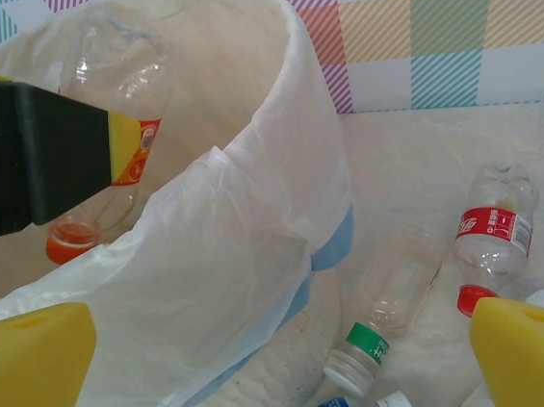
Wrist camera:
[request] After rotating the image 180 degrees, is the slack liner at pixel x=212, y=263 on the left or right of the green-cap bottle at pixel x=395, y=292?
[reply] right
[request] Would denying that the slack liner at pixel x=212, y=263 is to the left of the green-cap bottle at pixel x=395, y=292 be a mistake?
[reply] yes
